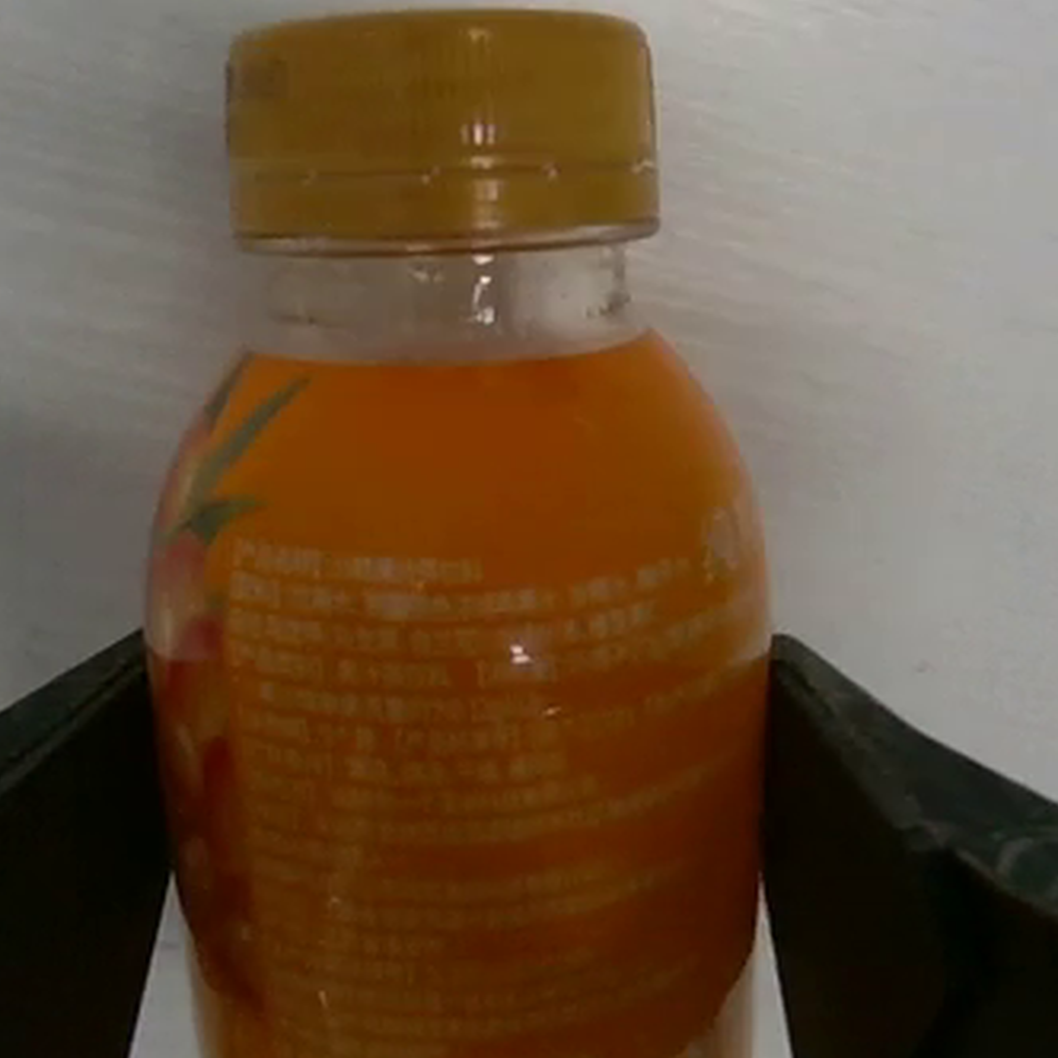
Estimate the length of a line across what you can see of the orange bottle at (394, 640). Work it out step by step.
Real size ≈ 5.9 cm
Edge pixels: (148, 640), (769, 640)
Size in pixels = 769 - 148 = 621 px
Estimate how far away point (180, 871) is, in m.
0.122
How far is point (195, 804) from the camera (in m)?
0.114
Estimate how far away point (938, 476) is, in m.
0.167
